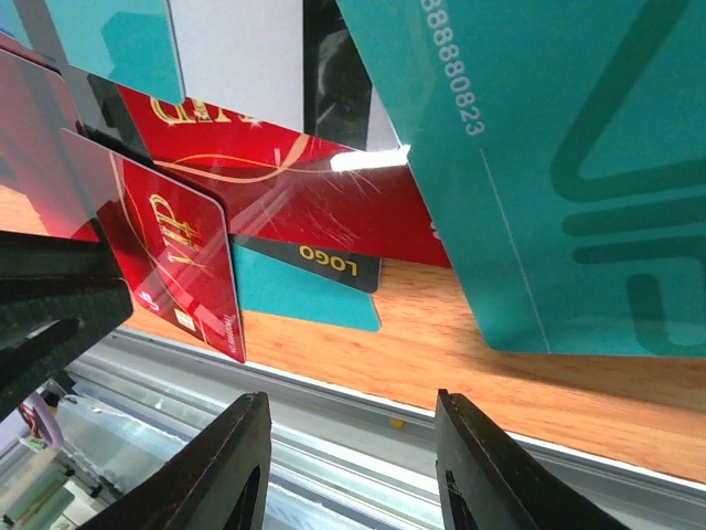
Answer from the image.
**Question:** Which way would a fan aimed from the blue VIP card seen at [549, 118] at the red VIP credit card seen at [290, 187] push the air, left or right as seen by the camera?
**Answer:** left

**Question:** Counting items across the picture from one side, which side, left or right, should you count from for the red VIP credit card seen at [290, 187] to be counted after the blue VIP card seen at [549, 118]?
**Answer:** right

